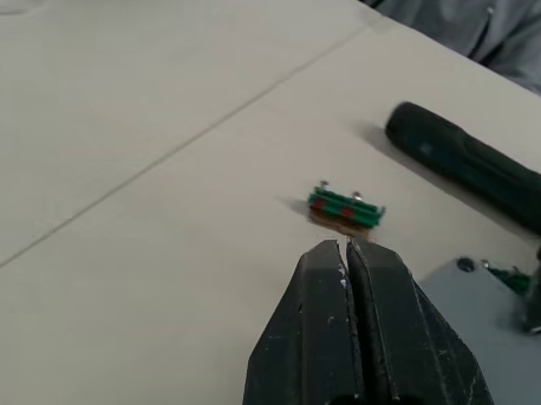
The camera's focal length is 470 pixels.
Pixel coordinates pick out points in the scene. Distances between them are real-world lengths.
The distance separating point x=318, y=87 and point x=447, y=23 is roughly 55 cm.
As far as I can tell, point x=301, y=235 is 29 cm from the camera.
Point x=318, y=87 lies at roughly 44 cm from the camera.
Point x=351, y=220 appears at a camera distance of 30 cm.
Comparing point x=447, y=23 with point x=408, y=365, the object at greater depth is point x=447, y=23.
distance from point x=219, y=163 to point x=390, y=122 is roughly 15 cm
